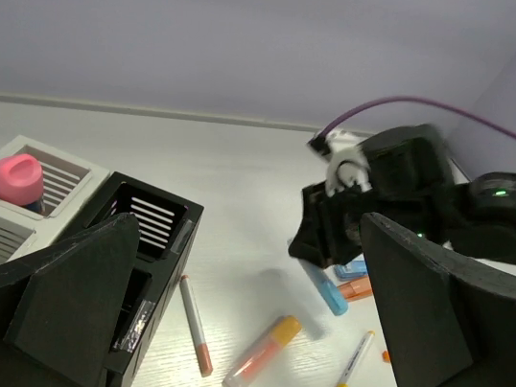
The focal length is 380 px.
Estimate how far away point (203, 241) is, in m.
0.54
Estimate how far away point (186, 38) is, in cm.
66.2
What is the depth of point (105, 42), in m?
0.63
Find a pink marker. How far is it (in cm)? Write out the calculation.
Pixel: (17, 185)
Edges: (17, 155), (17, 204)
Size in the image = 204 − 155 = 49 px
Real size ≈ 4.5 cm
Depth = focal length × real size / size in the image = 380 × 4.5 / 49 = 34.9 cm
